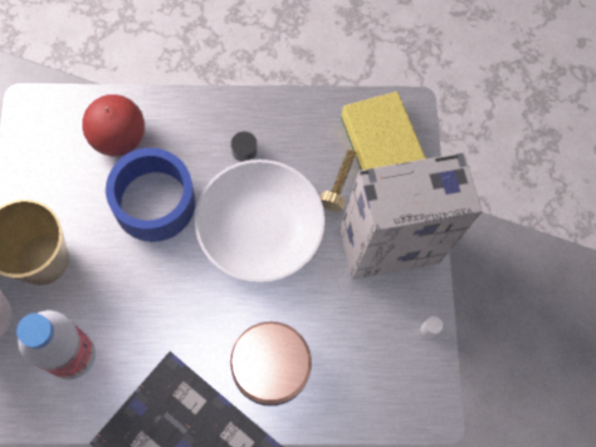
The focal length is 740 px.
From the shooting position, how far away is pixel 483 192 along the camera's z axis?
152.9cm

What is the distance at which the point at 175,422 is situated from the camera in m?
0.753

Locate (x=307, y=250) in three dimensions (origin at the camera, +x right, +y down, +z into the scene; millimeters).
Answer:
(10, 30, 812)

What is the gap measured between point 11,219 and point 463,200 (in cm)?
46.3

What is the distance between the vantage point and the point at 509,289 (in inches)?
32.79

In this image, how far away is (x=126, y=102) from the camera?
819mm

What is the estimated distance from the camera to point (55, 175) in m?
0.849

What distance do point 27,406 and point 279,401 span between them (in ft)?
0.872

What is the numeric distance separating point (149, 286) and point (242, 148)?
0.623 feet

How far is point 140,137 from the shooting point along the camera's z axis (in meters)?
0.832

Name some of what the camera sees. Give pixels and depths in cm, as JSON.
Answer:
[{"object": "bolt", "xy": [333, 196], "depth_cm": 82.8}, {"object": "cup", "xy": [24, 241], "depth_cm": 81.3}, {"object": "box", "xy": [408, 215], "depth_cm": 67.2}]

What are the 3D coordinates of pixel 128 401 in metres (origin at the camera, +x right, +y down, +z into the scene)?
(-0.175, 0.184, 0.757)

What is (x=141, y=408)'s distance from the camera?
75.5 cm

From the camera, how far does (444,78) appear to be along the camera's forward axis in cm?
161.3
